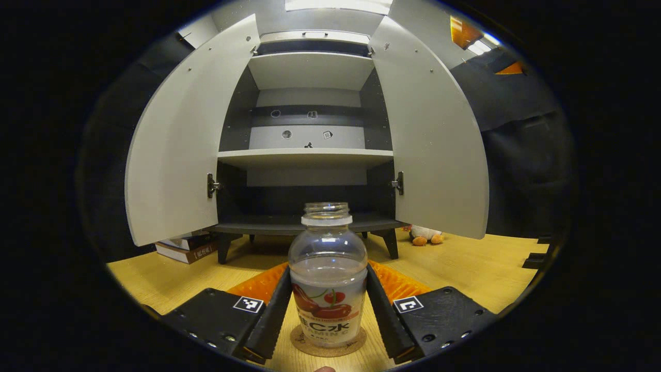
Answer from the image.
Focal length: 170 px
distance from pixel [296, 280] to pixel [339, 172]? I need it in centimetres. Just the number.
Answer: 52.4
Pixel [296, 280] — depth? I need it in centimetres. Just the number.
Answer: 9.8
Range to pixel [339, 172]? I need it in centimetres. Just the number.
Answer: 60.0
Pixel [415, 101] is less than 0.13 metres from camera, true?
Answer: No
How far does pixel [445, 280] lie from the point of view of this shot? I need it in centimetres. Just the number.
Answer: 22.9
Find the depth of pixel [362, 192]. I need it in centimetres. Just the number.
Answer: 61.8
